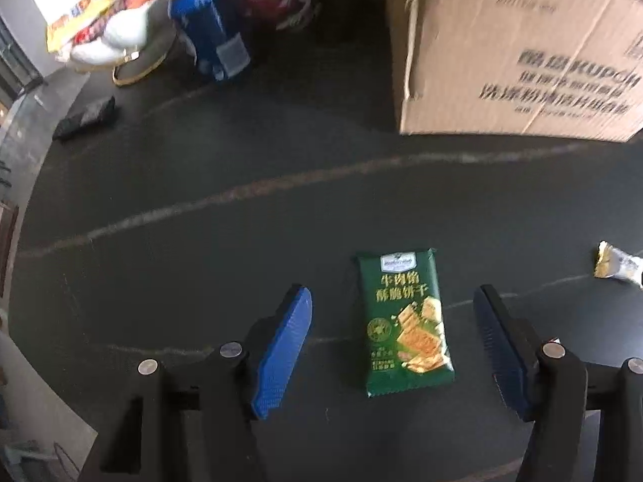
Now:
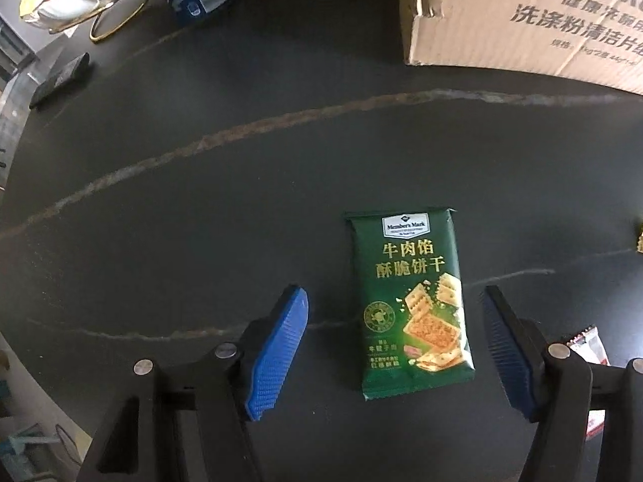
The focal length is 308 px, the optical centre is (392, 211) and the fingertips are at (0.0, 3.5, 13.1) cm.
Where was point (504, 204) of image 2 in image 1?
[476, 243]
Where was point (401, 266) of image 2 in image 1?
[394, 292]
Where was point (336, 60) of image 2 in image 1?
[342, 128]
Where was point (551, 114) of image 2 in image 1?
[518, 168]
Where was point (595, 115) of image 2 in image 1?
[559, 164]
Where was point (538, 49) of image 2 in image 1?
[504, 115]
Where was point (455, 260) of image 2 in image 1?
[436, 287]
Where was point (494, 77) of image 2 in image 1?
[469, 140]
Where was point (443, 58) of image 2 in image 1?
[428, 128]
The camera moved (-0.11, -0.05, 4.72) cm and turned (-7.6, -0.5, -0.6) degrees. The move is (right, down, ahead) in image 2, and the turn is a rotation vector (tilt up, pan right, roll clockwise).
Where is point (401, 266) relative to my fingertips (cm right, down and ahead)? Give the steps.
Same point in image 1: (394, 292)
Lens distortion: small
Without the rotation = (394, 292) rotated by (7.6, 0.5, 0.6) degrees = (396, 250)
Disparity in y = 250 - 266 = -16 px
Pixels from centre = 250 - 211 = 39 px
Depth = (focal length * move down - pixels from centre * move ahead) / disparity = (308 * (-0.05) - 39 * 4.72) / (-16) = (-15.4 - 184.08) / (-16) = -199.48 / (-16) = 12.5 cm
Right of the camera = (x - centre x) * depth / focal length = (401 - 392) * 12.5 / 308 = 0.4 cm
Down from the camera = (y - centre y) * depth / focal length = (266 - 211) * 12.5 / 308 = 2.2 cm
From the fingertips = (right, down, depth) - fingertips = (0.4, 2.2, 12.5) - (0.0, 3.5, 13.1) = (0.4, -1.3, -0.6) cm
Would closing now pinch that exact spot? maybe
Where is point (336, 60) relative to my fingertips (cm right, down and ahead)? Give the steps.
Same point in image 1: (342, 128)
Lens distortion: too large to triangulate
Depth ~ 17.4 cm
Right of the camera ~ -3.5 cm
Down from the camera ~ -9.4 cm
From the fingertips = (right, down, depth) - fingertips = (-3.5, -9.4, 17.4) - (0.0, 3.5, 13.1) = (-3.5, -12.9, 4.3) cm
Would closing now pinch that exact spot? no
